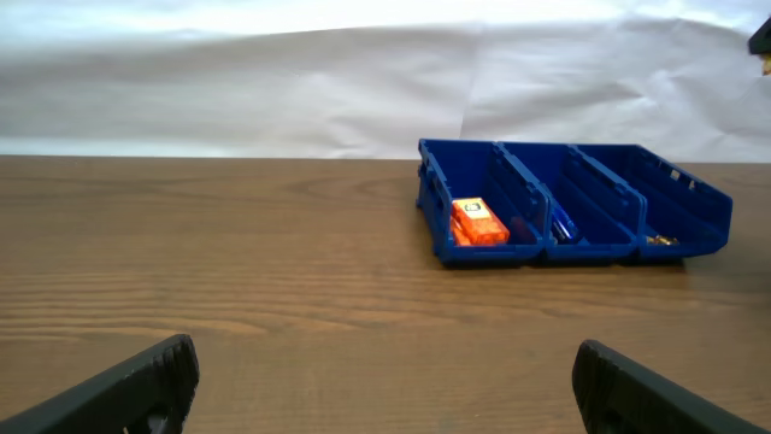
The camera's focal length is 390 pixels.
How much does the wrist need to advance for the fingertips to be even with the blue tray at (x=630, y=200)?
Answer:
about 30.2 centimetres
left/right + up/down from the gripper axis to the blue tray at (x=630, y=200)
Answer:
23.6 centimetres right, 8.5 centimetres down
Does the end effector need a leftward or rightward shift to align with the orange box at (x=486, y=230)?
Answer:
right
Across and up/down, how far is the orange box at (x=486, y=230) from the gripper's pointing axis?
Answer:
8.9 centimetres right, 10.9 centimetres down
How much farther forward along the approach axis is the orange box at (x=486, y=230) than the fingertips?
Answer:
about 27.4 centimetres
